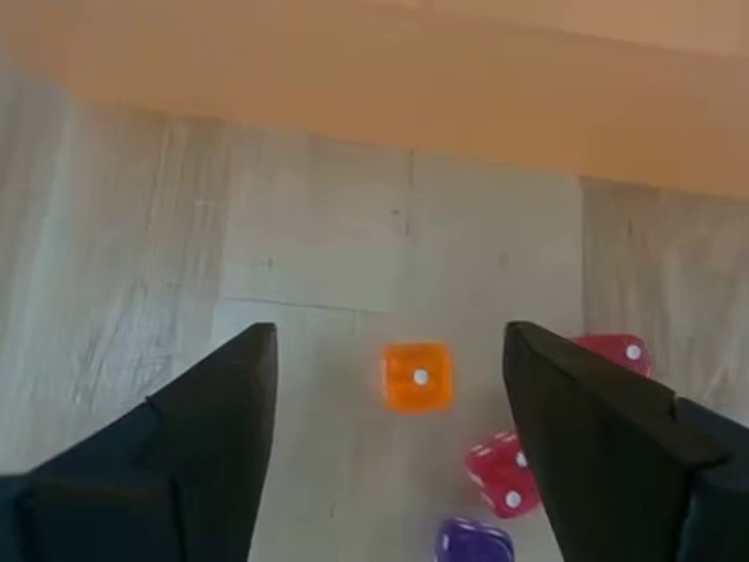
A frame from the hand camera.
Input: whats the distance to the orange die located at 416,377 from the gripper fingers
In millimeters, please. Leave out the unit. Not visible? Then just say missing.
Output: 22
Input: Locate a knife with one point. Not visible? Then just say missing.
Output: missing
